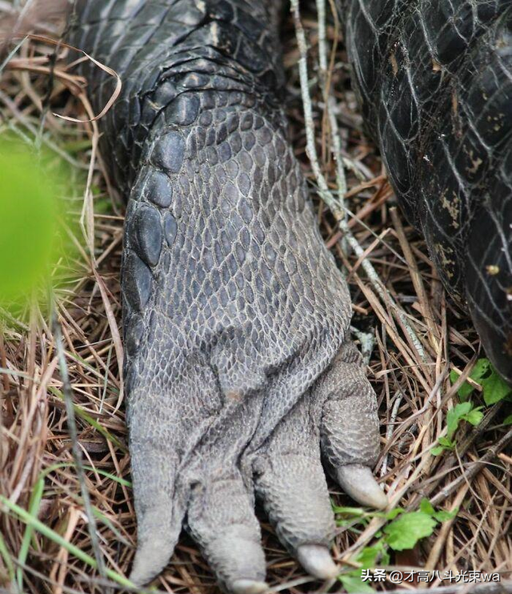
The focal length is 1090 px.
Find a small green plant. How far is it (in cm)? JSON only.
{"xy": [454, 423], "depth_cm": 58.9}
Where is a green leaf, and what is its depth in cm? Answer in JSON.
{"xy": [29, 529], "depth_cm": 53.1}
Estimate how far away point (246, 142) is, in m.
0.66
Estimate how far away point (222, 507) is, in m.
0.54
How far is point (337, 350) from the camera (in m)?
0.61
